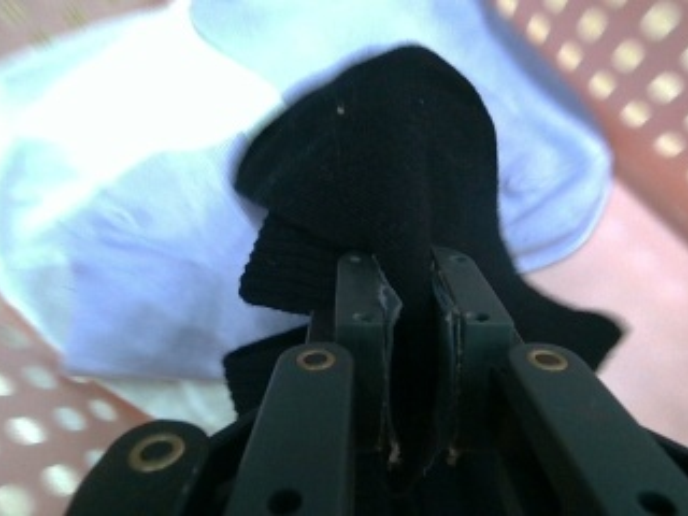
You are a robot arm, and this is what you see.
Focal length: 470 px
[request] Estimate the distance between the camera and the point at <577, 267>. Give it in centimeters.
[reply] 16.5 centimetres
[request] How far into the scene is the point at <394, 254>, counting from the camera, in centimeters?
[reply] 10.5 centimetres
[request] which is nearer, the point at <106, 284> or the point at <407, 295>
[reply] the point at <407, 295>
[request] What distance is the point at <33, 263> from the camera at, in centimeters?
[reply] 15.2 centimetres
[request] Is the point at <241, 263> located more distant from the camera compared to the point at <506, 349>? True or false?
[reply] true
[request] How much distance lies between the point at <506, 349> and the point at <106, 284>, point to point, in centimeters?
[reply] 12.0 centimetres
